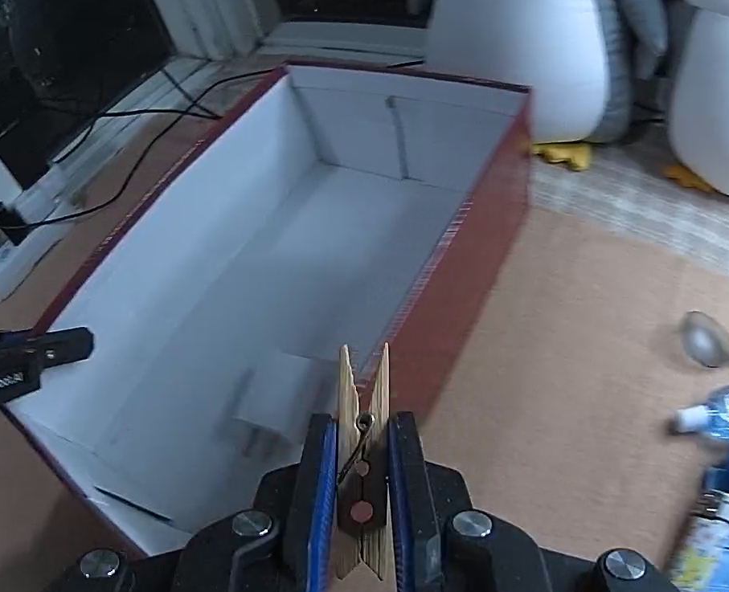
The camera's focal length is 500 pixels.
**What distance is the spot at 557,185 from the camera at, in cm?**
35.7 centimeters

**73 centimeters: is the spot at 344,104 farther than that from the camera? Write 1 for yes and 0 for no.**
0

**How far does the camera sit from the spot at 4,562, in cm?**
25.2 centimeters

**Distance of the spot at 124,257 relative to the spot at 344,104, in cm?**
19.2 centimeters

